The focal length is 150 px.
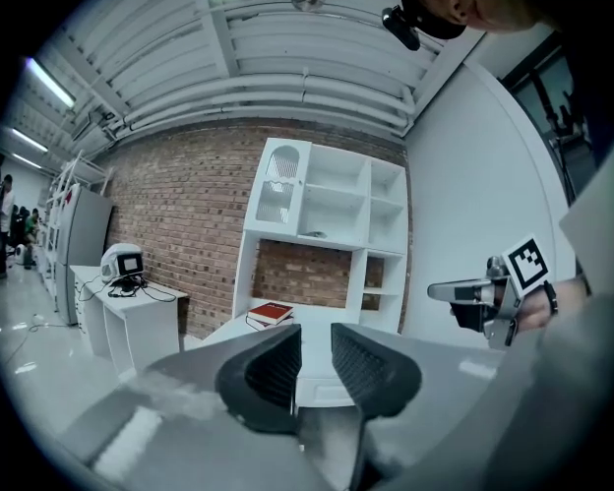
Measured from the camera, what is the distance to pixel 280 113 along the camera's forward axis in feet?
3.913

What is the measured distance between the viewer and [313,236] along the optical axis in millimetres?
876

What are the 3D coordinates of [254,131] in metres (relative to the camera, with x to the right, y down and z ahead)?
(-0.510, -1.099, 1.185)

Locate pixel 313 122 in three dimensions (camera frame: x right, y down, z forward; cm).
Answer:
(5.6, -122.1, 122.5)

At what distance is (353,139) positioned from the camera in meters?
1.220

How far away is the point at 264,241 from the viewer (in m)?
1.072

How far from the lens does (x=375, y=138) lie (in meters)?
1.239

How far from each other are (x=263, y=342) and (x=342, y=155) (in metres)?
1.093

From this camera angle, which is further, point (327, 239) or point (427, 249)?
point (427, 249)

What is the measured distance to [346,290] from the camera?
1061 millimetres

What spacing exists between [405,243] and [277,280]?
89.5 centimetres

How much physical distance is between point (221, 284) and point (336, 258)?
0.888 m

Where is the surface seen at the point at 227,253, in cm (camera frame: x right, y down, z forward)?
(-60.1, 5.8, 104.9)

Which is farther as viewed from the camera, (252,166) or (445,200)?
(252,166)

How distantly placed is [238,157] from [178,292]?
1.234m

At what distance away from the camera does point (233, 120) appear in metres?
1.198

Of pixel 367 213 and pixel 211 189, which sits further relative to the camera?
pixel 211 189

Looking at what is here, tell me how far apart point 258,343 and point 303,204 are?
1034 millimetres

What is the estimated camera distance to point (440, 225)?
2.796 feet

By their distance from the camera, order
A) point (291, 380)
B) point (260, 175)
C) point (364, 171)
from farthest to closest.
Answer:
point (364, 171) → point (260, 175) → point (291, 380)

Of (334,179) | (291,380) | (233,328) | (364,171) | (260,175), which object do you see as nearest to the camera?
(291,380)

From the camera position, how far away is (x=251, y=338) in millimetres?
80

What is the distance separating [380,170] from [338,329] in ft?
3.794
